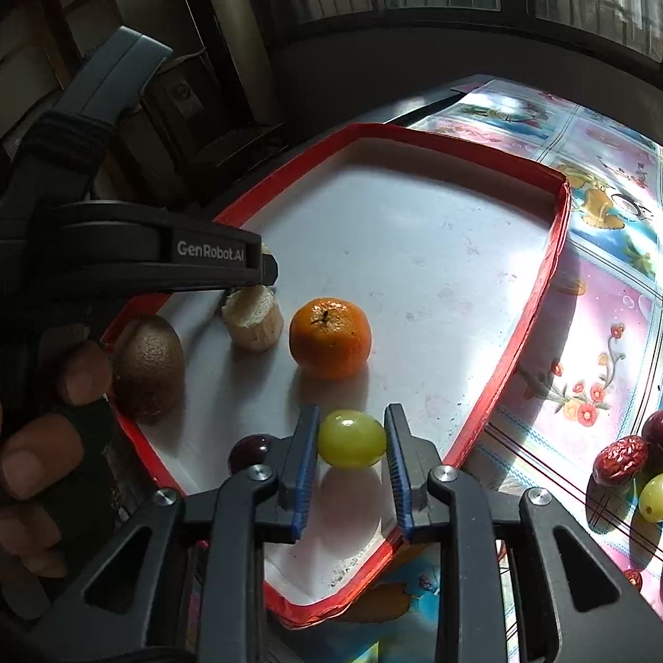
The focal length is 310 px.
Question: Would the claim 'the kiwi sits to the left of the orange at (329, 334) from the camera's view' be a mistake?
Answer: No

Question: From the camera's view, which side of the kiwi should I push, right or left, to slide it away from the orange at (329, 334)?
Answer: Right

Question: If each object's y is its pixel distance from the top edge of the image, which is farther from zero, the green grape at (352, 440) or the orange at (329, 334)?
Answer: The green grape

